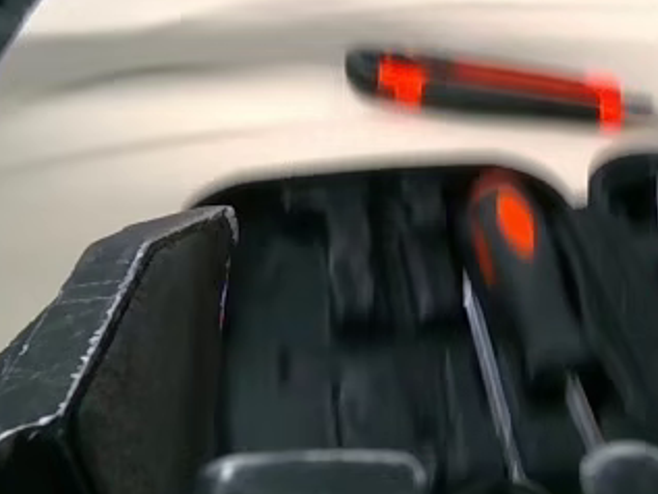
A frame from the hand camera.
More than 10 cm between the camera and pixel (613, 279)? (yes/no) Yes.
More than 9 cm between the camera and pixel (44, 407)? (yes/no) No.
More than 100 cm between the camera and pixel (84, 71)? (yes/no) No.
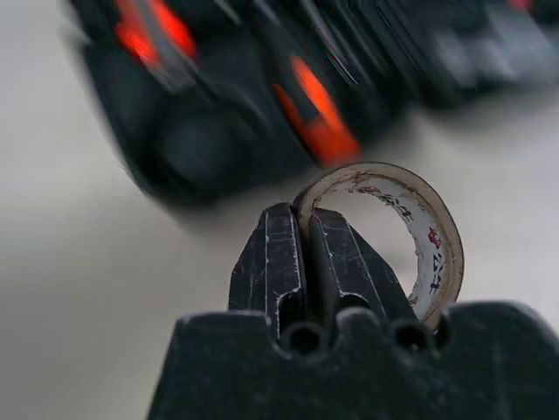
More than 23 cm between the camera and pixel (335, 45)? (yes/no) No.
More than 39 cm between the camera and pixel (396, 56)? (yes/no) No.
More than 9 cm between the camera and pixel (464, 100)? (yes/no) Yes.
